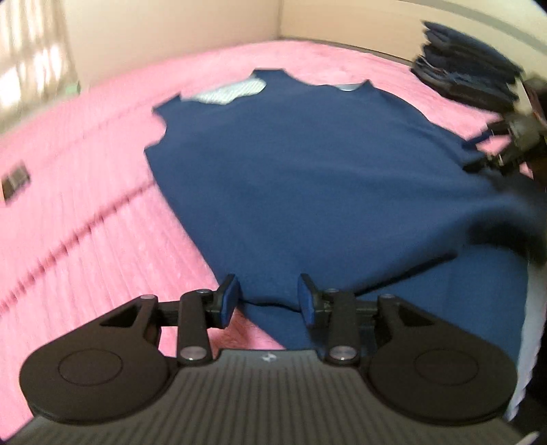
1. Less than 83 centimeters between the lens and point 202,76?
Yes
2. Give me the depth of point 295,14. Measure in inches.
44.3 inches
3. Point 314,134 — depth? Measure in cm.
28.4 centimeters
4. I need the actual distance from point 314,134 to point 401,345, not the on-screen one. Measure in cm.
26.5 centimeters
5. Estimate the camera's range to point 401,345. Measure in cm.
5.8 centimeters
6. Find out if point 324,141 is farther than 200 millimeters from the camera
Yes
